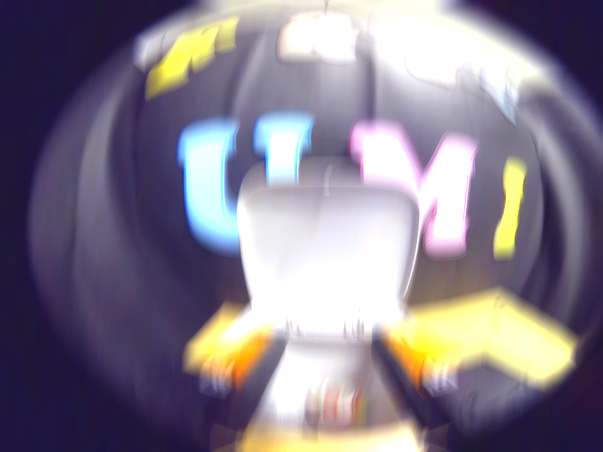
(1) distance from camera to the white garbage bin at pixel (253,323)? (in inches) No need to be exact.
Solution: 9 inches.
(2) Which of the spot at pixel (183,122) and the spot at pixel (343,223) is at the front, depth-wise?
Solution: The spot at pixel (343,223).
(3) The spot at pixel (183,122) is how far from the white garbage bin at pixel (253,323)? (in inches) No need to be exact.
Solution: 22 inches.
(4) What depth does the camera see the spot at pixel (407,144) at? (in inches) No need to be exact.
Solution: 16 inches.
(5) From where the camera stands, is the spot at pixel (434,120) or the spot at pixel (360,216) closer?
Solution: The spot at pixel (360,216).
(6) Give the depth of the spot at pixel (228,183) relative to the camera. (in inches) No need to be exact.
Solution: 18 inches.
